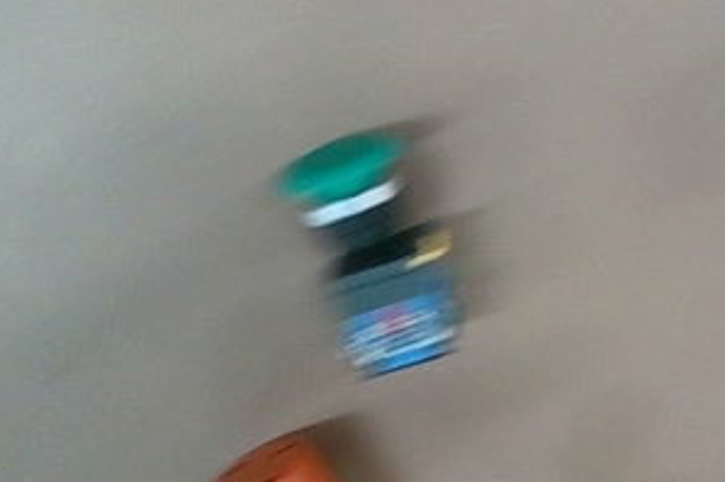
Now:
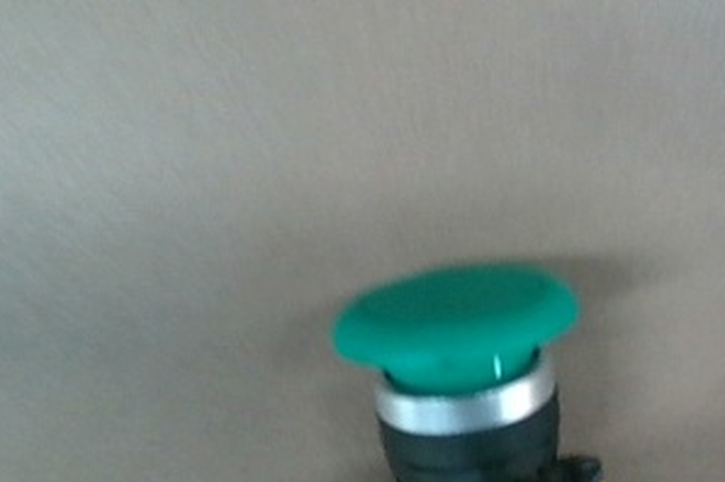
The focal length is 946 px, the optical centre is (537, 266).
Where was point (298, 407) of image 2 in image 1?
[281, 224]
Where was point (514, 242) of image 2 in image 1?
[366, 120]
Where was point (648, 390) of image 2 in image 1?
[451, 180]
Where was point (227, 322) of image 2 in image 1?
[236, 189]
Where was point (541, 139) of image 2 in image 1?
[366, 67]
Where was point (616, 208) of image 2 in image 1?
[412, 93]
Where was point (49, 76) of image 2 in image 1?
[119, 87]
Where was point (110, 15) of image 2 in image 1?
[141, 51]
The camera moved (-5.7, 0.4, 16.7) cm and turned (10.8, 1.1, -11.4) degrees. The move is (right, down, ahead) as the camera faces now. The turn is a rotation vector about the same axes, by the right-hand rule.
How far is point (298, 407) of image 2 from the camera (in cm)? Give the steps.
In image 1: (281, 224)
Lens distortion: small
Corrected for the turn = (281, 224) rotated by (-10.8, -1.1, 11.4) degrees = (256, 350)
Parallax in y = 350 − 407 = -57 px
Pixels from centre = 350 − 266 = 84 px
Depth = (focal length × move down − pixels from centre × move ahead) / parallax = (946 × 0.4 − 84 × 16.7) / (-57) = (378.4 − 1402.8) / (-57) = -1024.4 / (-57) = 18.0 cm
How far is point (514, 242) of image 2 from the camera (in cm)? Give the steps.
In image 1: (366, 120)
Lens distortion: small
Corrected for the turn = (366, 120) rotated by (-10.8, -1.1, 11.4) degrees = (364, 266)
Parallax in x = 364 − 514 = -150 px
Pixels from centre = 364 − 537 = -173 px
Depth = (focal length × move right − pixels from centre × move ahead) / parallax = (946 × (-5.7) − (-173) × 16.7) / (-150) = (-5392.2 − (-2889.1)) / (-150) = -2503.1 / (-150) = 16.7 cm
